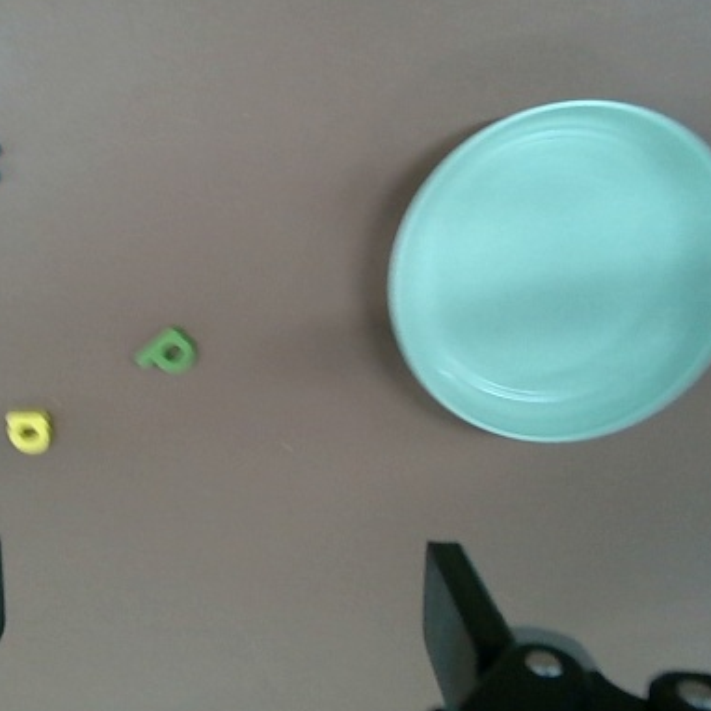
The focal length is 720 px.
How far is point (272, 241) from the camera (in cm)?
42.2
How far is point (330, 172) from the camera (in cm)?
41.1
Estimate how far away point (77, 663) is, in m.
0.51
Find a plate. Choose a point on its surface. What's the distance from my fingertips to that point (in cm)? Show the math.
Where the fingertips would meet: pixel (219, 557), depth ≈ 16.4 cm
Plate: pixel (570, 259), depth ≈ 41.9 cm
Ahead = object depth − fingertip depth = 41.9 − 16.4 = 25.5 cm
Right of the fingertips ≈ 18.8 cm
Down from the fingertips ≈ -8.0 cm
Distance = √(ahead² + right² + down²) = √(25.5² + 18.8² + (-8.0)²) = 32.7 cm
